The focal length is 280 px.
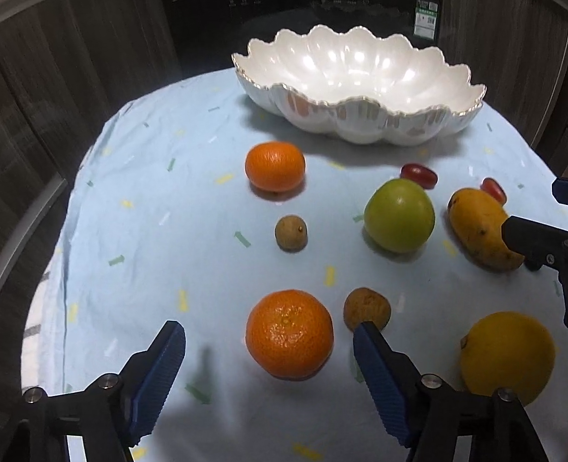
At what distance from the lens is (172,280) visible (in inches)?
7.13

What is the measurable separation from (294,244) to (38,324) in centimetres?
22.3

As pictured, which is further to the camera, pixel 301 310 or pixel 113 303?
pixel 113 303

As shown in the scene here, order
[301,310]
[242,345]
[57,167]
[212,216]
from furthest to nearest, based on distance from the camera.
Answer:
1. [57,167]
2. [212,216]
3. [242,345]
4. [301,310]

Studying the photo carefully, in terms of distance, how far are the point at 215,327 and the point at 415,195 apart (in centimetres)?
14.7

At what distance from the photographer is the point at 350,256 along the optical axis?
0.615 feet

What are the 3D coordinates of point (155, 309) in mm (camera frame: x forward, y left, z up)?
(167, 84, -51)

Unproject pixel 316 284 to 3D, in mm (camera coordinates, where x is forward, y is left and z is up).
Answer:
(176, -20, -33)

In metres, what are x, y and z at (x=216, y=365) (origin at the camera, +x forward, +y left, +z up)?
(0.145, 0.038, -0.076)

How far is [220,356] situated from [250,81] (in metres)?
0.221

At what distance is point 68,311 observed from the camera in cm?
16.4

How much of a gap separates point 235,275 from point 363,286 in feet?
0.274

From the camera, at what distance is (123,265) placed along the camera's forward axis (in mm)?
190

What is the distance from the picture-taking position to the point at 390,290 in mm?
170

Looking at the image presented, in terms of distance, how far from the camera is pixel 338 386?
0.134 meters

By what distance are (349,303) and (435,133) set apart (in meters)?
0.172

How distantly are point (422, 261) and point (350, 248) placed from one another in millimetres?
52

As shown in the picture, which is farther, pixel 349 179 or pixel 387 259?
pixel 349 179

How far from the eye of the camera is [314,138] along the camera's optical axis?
272 millimetres

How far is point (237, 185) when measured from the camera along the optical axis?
0.235 m

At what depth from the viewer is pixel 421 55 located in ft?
1.025

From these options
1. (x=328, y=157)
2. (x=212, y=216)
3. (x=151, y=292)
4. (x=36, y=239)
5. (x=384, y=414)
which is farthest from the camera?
(x=36, y=239)

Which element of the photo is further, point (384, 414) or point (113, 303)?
point (113, 303)
